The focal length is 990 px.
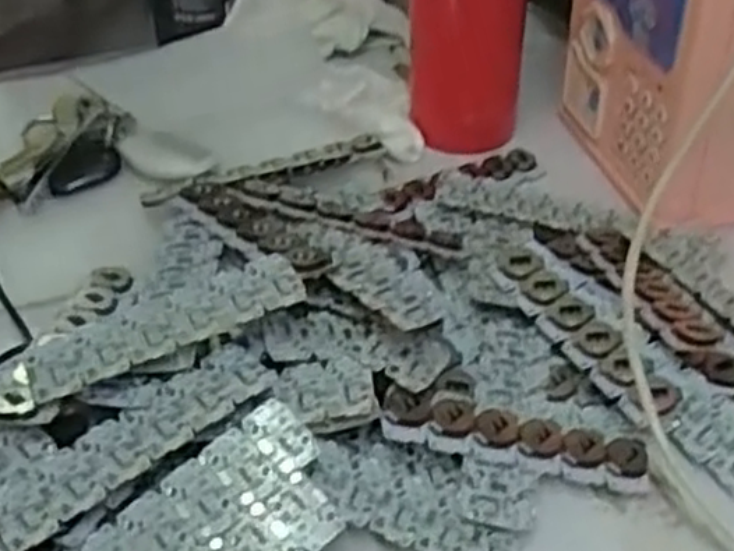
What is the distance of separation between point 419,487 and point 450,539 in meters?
0.024

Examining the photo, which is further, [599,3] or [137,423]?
[599,3]

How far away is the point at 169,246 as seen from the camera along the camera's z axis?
0.463m

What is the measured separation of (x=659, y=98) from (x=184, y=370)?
27.0cm

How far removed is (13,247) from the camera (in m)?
0.503

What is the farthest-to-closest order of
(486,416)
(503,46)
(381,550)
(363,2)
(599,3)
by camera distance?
(363,2) > (503,46) > (599,3) > (486,416) > (381,550)

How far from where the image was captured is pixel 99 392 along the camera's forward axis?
0.384m

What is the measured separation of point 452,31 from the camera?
22.79 inches

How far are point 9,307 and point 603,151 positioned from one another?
1.039 feet

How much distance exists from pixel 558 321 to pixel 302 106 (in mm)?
213

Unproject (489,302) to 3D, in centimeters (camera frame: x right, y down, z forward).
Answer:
(5.6, 1.2, 45.3)

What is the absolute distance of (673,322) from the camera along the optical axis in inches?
16.51

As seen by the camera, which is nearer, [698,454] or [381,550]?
[381,550]

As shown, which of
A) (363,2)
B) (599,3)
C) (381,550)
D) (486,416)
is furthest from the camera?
(363,2)

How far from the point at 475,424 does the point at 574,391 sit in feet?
0.186

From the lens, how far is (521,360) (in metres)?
0.431

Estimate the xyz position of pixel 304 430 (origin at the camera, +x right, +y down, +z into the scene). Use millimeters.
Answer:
(-23, 58, 378)

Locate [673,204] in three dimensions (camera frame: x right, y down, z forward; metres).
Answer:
(0.157, -0.037, 0.499)

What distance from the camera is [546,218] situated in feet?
1.668

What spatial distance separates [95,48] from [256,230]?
0.287 meters

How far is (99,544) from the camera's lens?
0.356 meters

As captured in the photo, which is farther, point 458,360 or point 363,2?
point 363,2

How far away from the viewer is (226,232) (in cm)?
45.2
